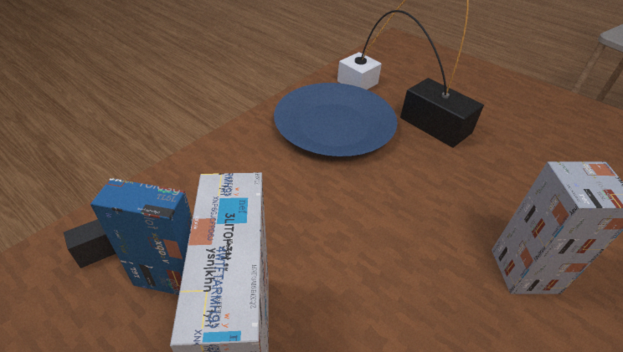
> Depth-wise, the block at pixel (88,243) or the box at pixel (563,226): which comes first? Tell me briefly.
Looks like the box.
> How much distance separates the camera from point (270,67), in m? Tell me briefly.
Looks like 2.16 metres.
> What's the depth of point (574,230) in this frame, in m? Tell me briefly.
0.44 metres from the camera.
> Checking: how far is point (321,86) from my camera right now, in m? Tell me briefly.
Point (321,86) sits about 0.85 metres away.
